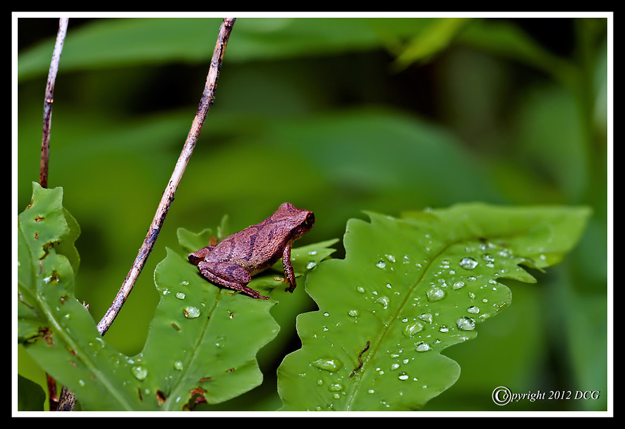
### Report the point-to-point distance between the surface at x=147, y=47 and the green leaf located at x=177, y=333. I need it in metres. Number only.
0.104

### Where along the depth axis is the green leaf located at x=177, y=333, counting from the camera? I need it in metres. Number only.
0.119

### Depth-wise, which is further back, the brown frog located at x=255, y=250 or the thin branch located at x=173, y=181?
brown frog

### Depth to the surface at x=63, y=347, please. I need it in metres. Number only.
0.110

### Work out how far the surface at x=212, y=340 is from the camera's viewpoint. I need it in metres. Number only.
0.119

### Camera distance of the surface at x=415, y=289? I need it in metres. Number only.
0.135

